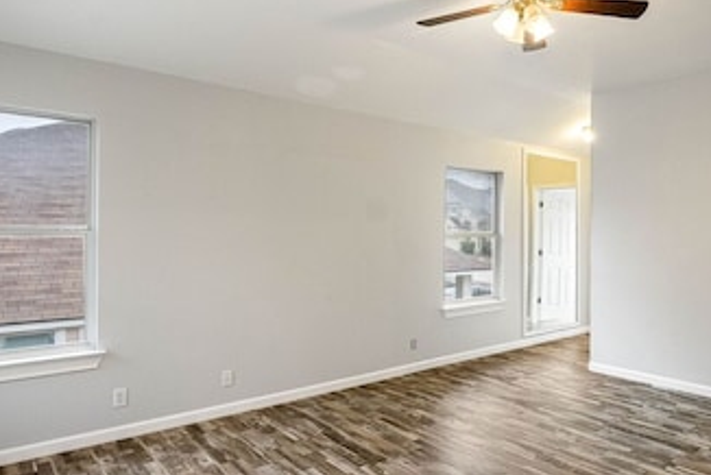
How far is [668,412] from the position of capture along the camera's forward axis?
3.65 meters

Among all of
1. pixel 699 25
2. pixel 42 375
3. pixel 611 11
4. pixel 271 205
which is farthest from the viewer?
pixel 271 205

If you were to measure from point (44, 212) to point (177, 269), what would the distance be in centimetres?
84

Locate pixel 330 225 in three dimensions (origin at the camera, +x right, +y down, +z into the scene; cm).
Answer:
(-15, -10, 488)

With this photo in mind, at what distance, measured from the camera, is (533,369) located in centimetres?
517

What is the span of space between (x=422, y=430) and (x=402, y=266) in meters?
1.89

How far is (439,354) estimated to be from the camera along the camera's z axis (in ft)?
18.2

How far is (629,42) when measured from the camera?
3.48 m

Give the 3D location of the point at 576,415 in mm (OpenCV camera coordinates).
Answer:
(1708, 1361, 3772)

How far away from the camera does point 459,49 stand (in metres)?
3.95

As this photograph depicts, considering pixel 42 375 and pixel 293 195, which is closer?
pixel 42 375

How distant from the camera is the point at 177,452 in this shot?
3.72 meters

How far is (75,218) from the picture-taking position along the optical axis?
4017mm

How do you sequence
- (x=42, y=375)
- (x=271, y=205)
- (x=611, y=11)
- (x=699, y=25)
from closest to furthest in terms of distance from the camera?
(x=611, y=11) < (x=699, y=25) < (x=42, y=375) < (x=271, y=205)

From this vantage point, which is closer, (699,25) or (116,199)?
(699,25)

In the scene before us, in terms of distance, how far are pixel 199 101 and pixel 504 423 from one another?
129 inches

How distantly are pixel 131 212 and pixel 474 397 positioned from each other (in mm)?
2941

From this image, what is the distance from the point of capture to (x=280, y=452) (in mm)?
3582

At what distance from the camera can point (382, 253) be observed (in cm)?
518

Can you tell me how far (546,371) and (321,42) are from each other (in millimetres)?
3639

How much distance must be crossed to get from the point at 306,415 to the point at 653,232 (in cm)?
332

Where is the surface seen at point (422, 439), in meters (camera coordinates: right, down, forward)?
(0.49, 1.37, 3.58)

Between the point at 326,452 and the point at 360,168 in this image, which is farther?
the point at 360,168
